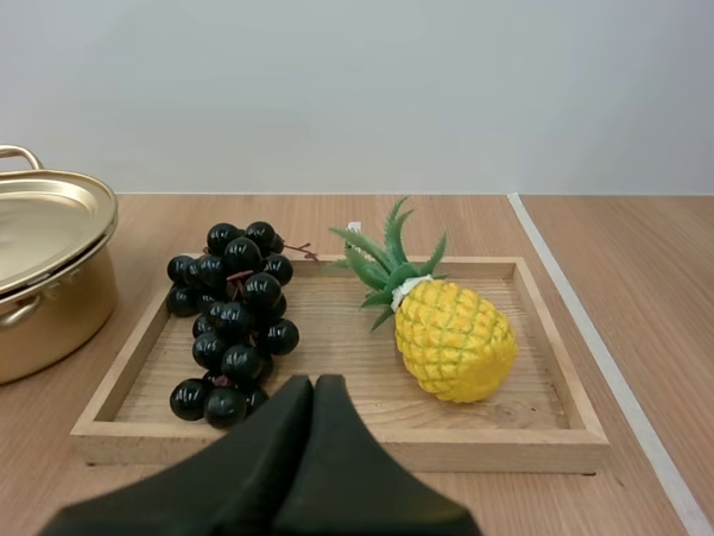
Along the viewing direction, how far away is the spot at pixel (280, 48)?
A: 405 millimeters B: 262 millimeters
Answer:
A
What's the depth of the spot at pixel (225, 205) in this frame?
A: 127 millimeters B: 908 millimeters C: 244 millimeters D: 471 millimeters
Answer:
D
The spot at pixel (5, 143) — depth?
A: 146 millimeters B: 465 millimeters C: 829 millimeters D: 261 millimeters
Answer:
B
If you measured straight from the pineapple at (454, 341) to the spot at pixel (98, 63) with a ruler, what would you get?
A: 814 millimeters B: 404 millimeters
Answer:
B
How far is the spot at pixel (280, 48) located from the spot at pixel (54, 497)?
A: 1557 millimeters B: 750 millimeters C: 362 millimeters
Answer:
C
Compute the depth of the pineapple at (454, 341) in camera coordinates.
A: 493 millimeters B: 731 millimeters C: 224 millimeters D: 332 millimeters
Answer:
C
